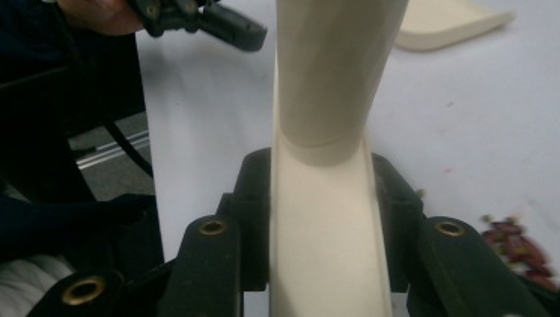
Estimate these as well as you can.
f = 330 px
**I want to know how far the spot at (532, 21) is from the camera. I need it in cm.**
28.9

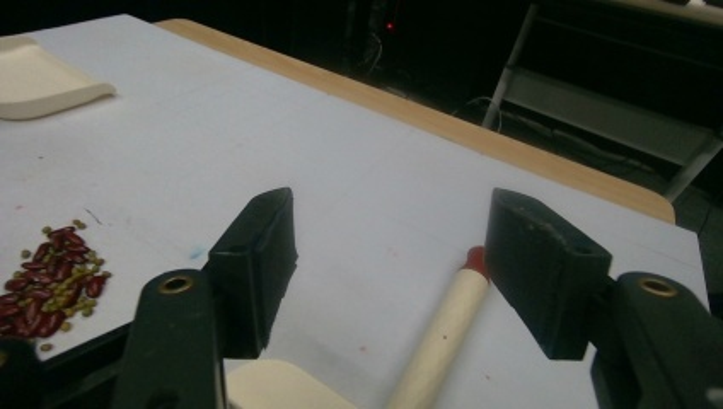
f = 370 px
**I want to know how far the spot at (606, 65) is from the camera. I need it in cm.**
134.6

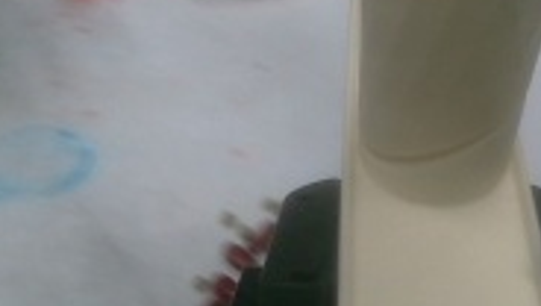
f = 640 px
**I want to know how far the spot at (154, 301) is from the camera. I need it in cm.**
23.1

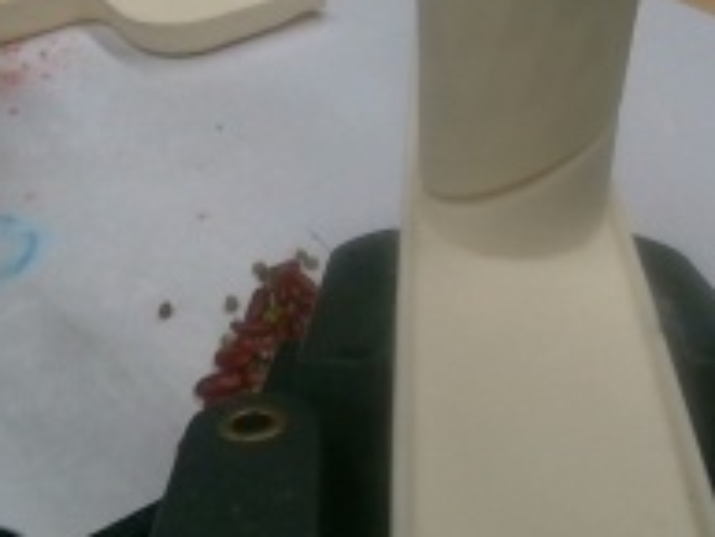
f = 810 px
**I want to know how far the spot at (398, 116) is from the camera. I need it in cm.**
37.6

